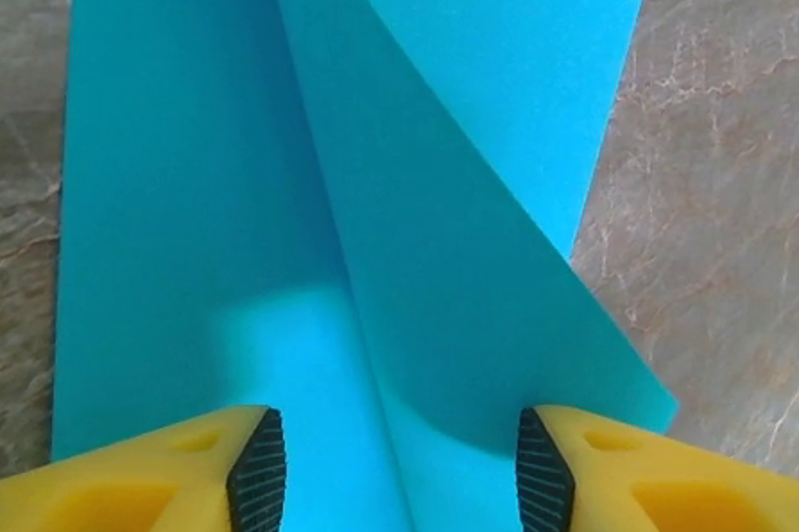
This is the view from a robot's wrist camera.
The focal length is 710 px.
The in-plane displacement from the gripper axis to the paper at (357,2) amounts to 0.6 cm to the left and 5.2 cm up.
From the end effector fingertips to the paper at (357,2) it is 5.7 cm.
